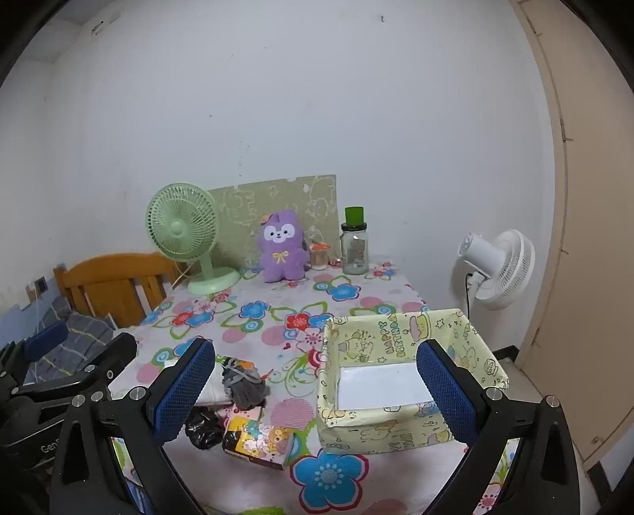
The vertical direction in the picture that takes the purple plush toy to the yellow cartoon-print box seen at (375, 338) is down.
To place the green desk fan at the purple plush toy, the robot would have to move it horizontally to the right in the image.
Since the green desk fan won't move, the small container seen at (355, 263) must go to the left in the image to meet it.
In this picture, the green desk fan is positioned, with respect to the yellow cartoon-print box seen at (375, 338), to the left.
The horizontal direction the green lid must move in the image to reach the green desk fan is left.
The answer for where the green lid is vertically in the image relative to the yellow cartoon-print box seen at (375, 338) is up.
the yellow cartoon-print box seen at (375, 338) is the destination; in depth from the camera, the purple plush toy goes closer
